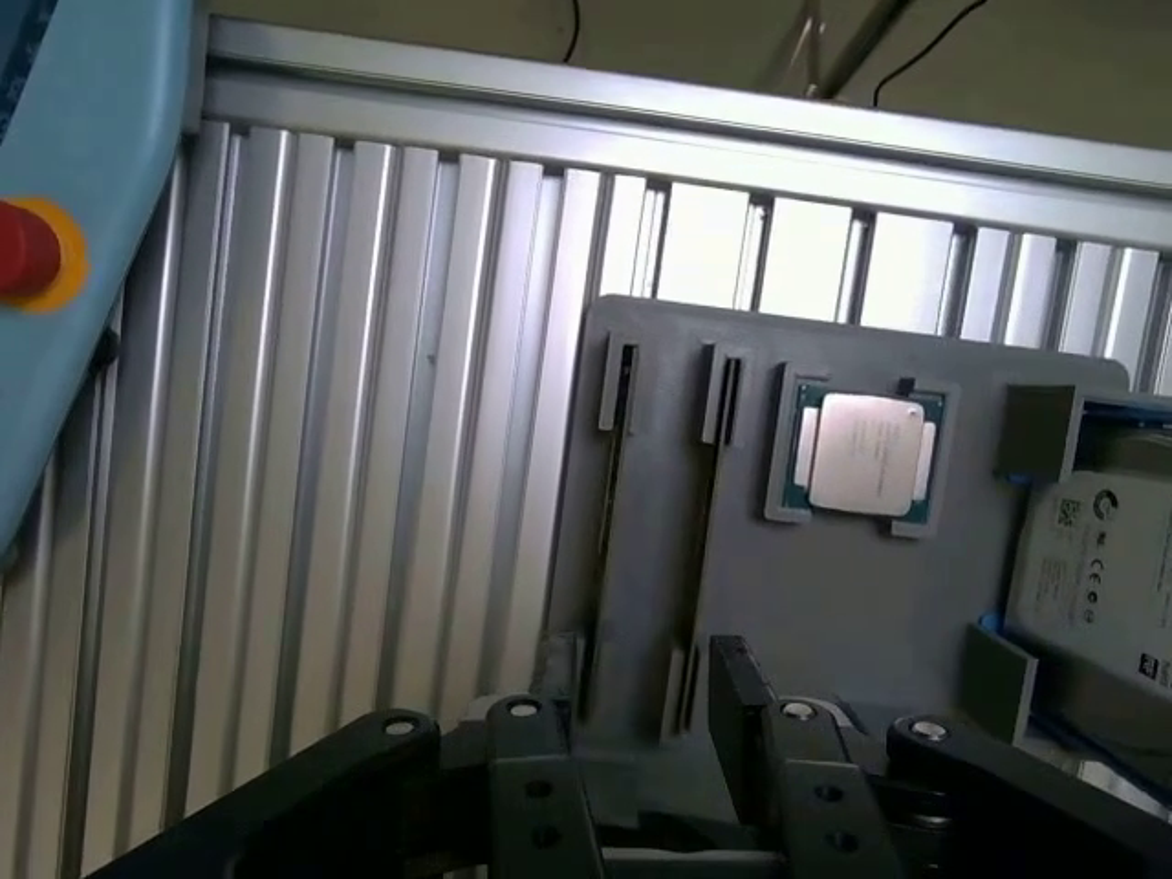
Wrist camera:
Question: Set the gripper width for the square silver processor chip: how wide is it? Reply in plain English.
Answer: Roughly 3.9 cm.

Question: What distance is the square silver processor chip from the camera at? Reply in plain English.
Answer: It's about 25.7 cm away.

